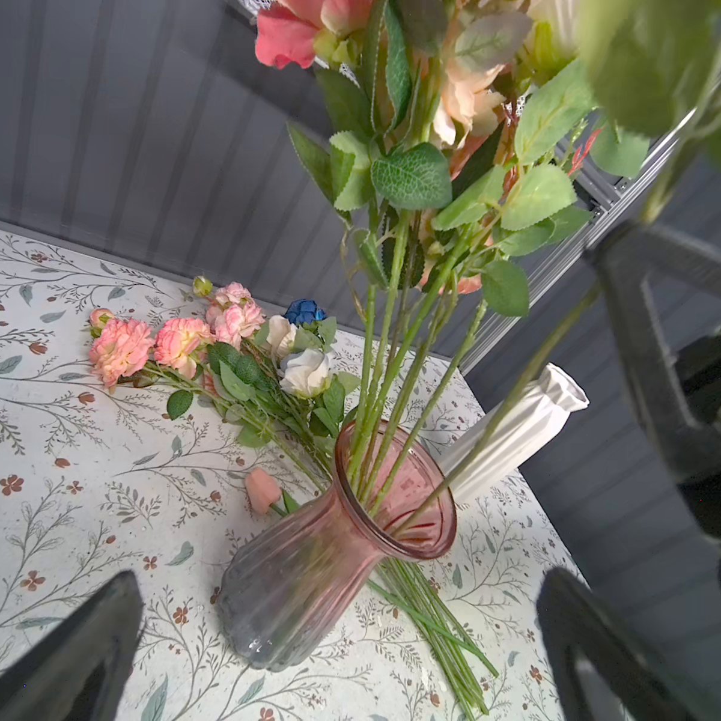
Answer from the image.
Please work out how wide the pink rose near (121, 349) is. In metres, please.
Around 0.053 metres across.
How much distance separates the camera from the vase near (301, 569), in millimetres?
Looks like 289 millimetres.
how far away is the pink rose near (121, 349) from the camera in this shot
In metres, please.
It's 0.417 metres away.
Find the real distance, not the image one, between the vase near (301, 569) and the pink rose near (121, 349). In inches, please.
My estimate is 11.0 inches.
